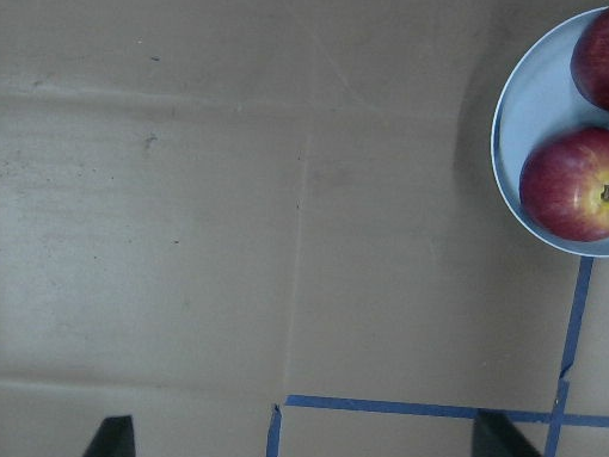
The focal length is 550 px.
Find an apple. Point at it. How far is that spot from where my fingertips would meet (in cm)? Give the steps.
Where the fingertips would meet: pixel (300, 428), depth ≈ 16.0 cm
Apple: pixel (579, 179), depth ≈ 36.1 cm
Ahead = object depth - fingertip depth = 36.1 - 16.0 = 20.1 cm
Right of the fingertips ≈ 19.8 cm
Down from the fingertips ≈ -9.0 cm
Straight-line distance = sqrt(ahead^2 + right^2 + down^2) = sqrt(20.1^2 + 19.8^2 + (-9.0)^2) = 29.6 cm
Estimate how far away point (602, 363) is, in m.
0.458
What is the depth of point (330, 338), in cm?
45.5
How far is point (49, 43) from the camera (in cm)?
41.5
